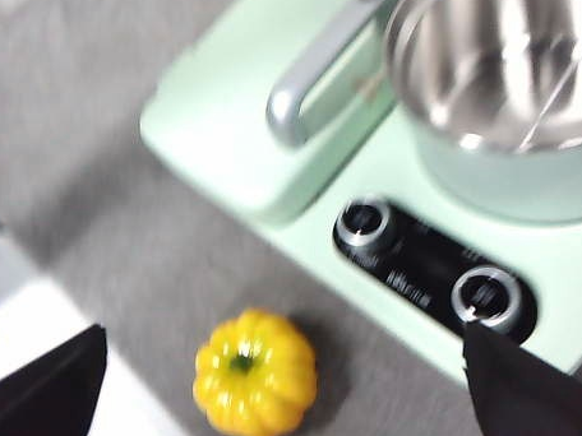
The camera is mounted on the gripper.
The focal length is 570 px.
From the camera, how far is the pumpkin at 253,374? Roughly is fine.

It's about 36 centimeters away.

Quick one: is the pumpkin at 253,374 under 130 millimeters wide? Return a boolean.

true

